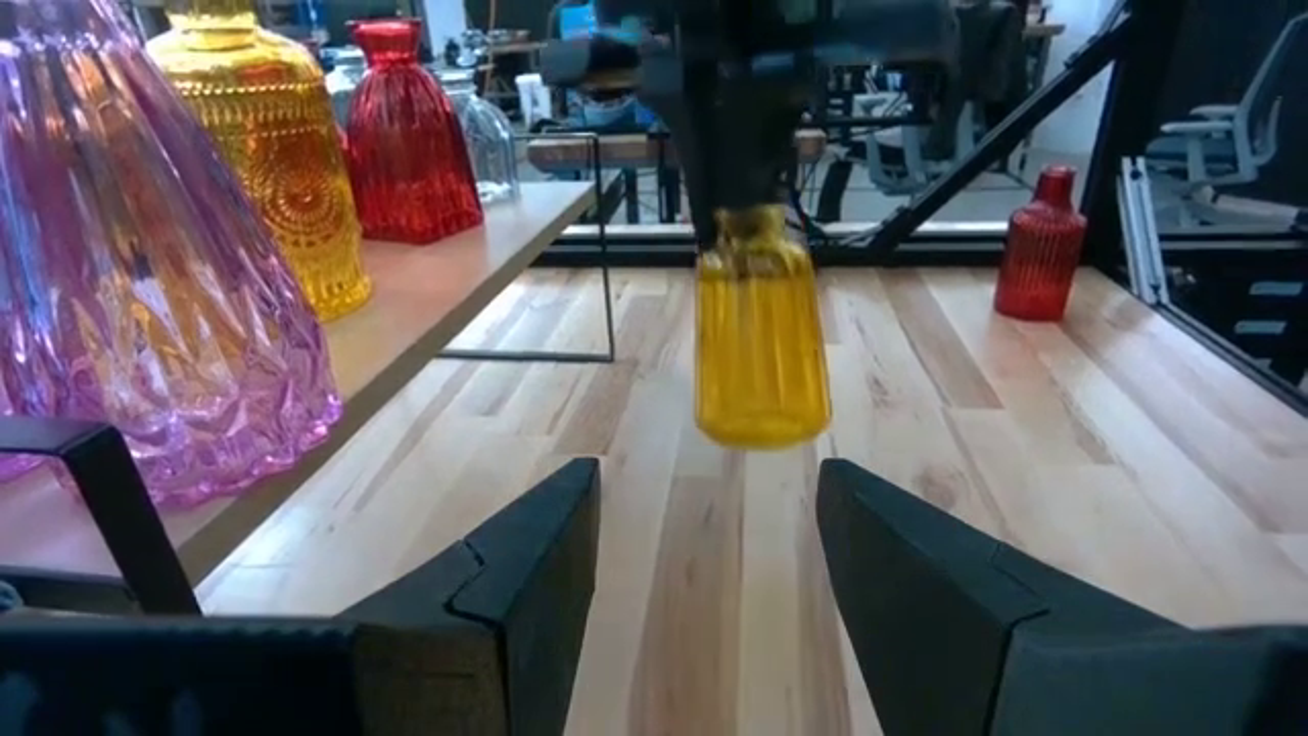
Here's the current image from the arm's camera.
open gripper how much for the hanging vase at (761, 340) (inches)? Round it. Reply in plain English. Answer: About 2 in across.
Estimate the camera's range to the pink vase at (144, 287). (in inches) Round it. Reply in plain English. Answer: Roughly 6 in from the viewpoint.
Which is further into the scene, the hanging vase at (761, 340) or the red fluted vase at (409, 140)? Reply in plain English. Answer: The red fluted vase is more distant.
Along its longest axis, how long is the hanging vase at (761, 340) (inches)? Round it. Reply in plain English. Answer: I make the hanging vase at (761, 340) about 4 in.
